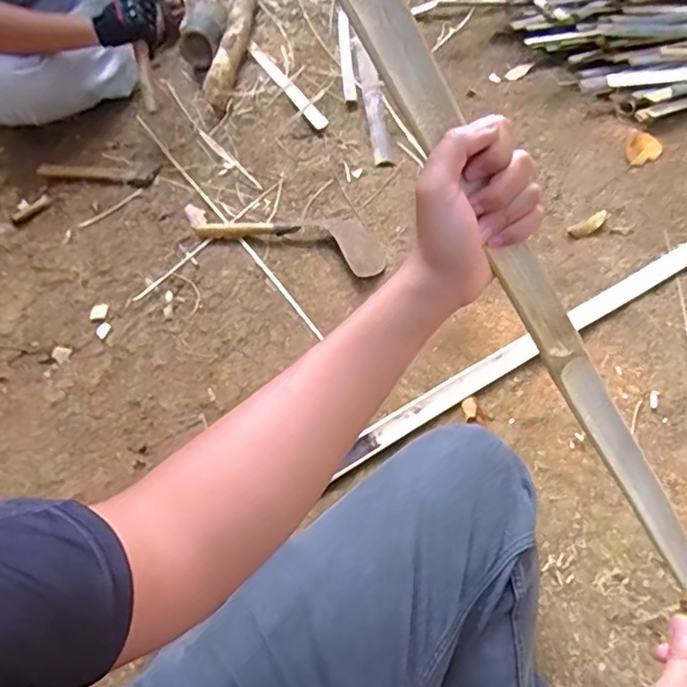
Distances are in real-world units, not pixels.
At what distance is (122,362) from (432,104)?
0.81m

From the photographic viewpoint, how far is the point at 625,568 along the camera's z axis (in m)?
0.71

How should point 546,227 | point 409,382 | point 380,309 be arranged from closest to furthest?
point 380,309, point 409,382, point 546,227

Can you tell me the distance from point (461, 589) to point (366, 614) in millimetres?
91

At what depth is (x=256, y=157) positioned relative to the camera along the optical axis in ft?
4.40

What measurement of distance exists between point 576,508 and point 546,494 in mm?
43

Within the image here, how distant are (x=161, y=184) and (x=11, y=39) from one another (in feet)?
1.29

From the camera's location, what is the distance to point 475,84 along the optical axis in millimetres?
1453

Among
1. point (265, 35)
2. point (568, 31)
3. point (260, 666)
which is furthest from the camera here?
point (265, 35)

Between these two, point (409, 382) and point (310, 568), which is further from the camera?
point (409, 382)

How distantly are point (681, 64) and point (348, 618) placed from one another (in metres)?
1.42

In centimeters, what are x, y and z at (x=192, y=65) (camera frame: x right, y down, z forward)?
(-40.1, -74.6, 160.5)

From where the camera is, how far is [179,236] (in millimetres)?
1202

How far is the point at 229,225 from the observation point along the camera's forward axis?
3.931ft

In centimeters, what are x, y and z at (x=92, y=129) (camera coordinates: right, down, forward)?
(-59.6, -51.0, 144.3)

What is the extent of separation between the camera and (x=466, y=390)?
89.3cm

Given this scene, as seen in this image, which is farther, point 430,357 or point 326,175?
point 326,175

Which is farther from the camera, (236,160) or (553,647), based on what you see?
(236,160)

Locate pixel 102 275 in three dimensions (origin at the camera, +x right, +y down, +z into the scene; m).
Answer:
(-0.462, -0.131, 1.157)

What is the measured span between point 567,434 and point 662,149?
751 mm

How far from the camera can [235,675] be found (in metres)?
0.48

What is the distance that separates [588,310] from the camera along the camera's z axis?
0.97 m

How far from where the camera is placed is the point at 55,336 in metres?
1.08
